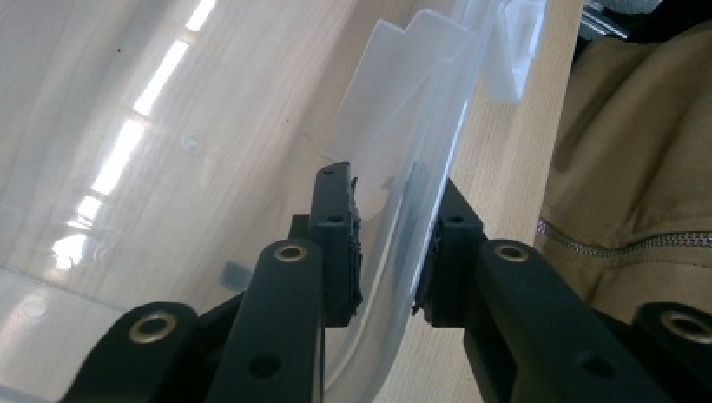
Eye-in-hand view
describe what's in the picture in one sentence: A black two-fingered gripper straddles the edge of a clear plastic container on a light wood-grain surface, with brown zippered fabric off to the right.
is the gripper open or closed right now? It's partly open, with the jaws on either side of a clear plastic wall.
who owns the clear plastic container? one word Unknown
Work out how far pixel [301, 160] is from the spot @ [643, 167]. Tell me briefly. Going straight from pixel [301, 160] to the spot @ [643, 167] covers 20.6 centimeters.
